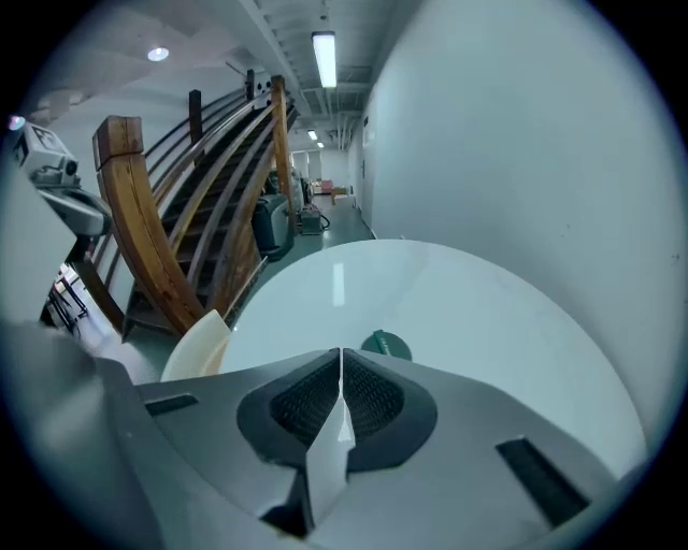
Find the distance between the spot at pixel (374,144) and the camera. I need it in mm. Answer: 1788 mm
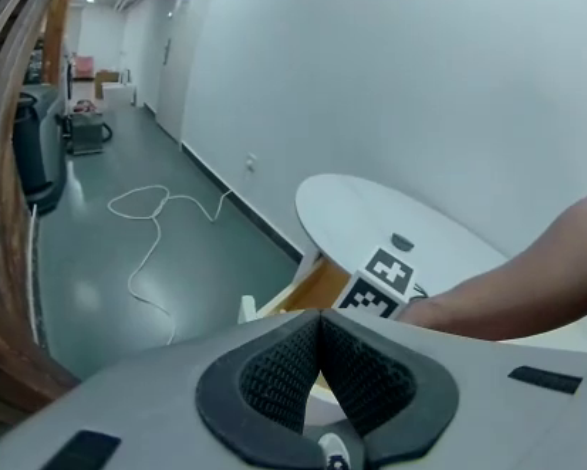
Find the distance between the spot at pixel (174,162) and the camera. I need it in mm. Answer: 1872 mm
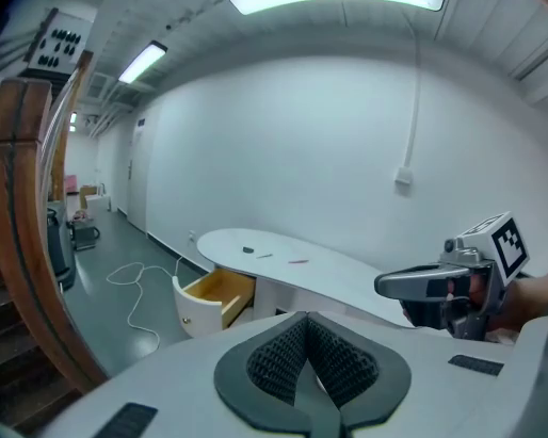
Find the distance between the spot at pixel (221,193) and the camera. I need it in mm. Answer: 1446 mm
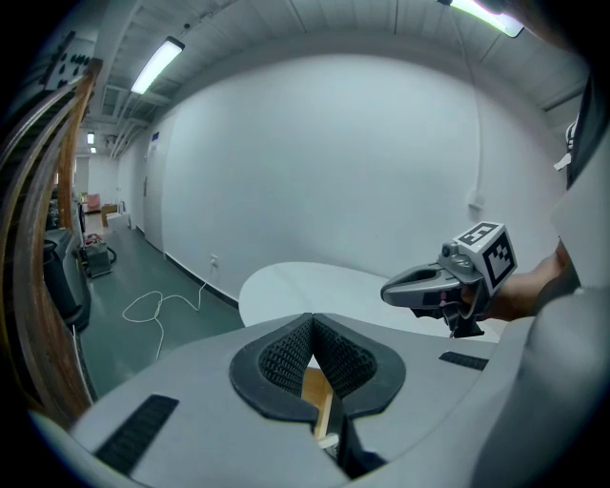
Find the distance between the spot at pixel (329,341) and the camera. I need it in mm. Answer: 85 mm
